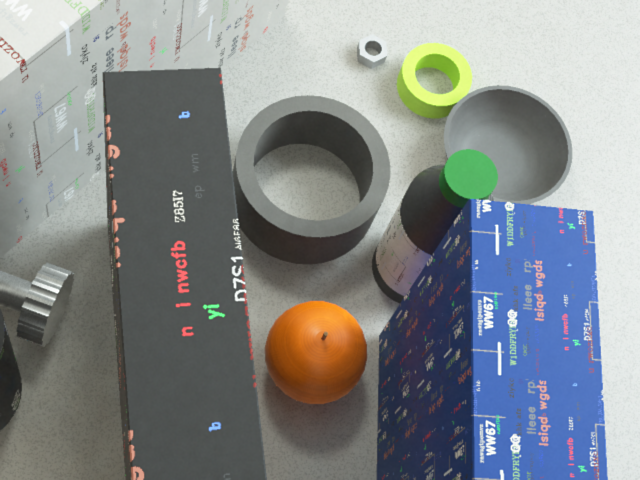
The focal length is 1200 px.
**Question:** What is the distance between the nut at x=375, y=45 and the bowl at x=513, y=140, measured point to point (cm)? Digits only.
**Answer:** 12

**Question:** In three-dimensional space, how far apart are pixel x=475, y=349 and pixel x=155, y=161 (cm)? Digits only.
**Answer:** 18

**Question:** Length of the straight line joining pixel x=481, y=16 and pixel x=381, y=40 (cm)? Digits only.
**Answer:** 8

